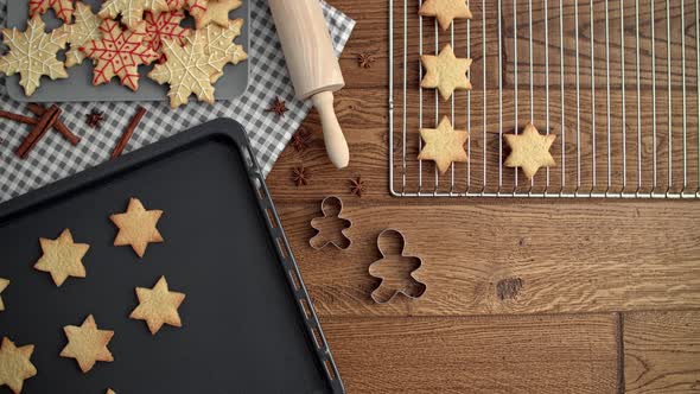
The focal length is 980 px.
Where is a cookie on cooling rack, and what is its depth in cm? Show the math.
Position in the image: (529, 151)
Endpoints: (510, 151), (548, 151)
Span in the image = 548 - 510 = 38 px
Actual span ~ 4.3 cm
Distance = focal length * actual span / span in the image = 980 * 4.3 / 38 = 110.9 cm
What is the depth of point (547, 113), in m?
1.127
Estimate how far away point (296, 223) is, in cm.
111.5
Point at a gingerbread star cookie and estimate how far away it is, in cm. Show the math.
Position in the image: (189, 71)
Endpoints: (148, 75), (227, 62)
Span in the image = sqrt((227 - 148)**2 + (75 - 62)**2) = 80 px
Actual span ~ 8.5 cm
Distance = focal length * actual span / span in the image = 980 * 8.5 / 80 = 104.1 cm
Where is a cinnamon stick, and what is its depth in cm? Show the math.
Position in the image: (38, 131)
Endpoints: (19, 157), (57, 107)
Span in the image = sqrt((57 - 19)**2 + (157 - 107)**2) = 63 px
Actual span ~ 6.7 cm
Distance = focal length * actual span / span in the image = 980 * 6.7 / 63 = 104.2 cm
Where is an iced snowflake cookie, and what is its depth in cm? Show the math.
Position in the image: (119, 53)
Endpoints: (81, 50), (159, 55)
Span in the image = sqrt((159 - 81)**2 + (55 - 50)**2) = 78 px
Actual span ~ 8.4 cm
Distance = focal length * actual span / span in the image = 980 * 8.4 / 78 = 105.5 cm
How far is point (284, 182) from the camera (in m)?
1.113
